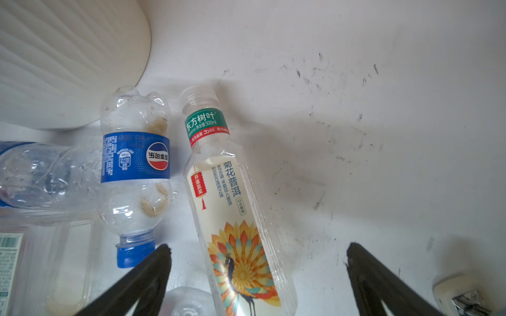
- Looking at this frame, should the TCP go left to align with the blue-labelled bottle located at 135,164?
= Yes
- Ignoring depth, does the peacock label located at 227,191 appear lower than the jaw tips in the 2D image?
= No
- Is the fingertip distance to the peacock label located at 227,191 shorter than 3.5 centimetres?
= No
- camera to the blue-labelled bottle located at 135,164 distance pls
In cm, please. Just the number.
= 15.6
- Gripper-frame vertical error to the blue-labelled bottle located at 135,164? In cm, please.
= up: 1.1
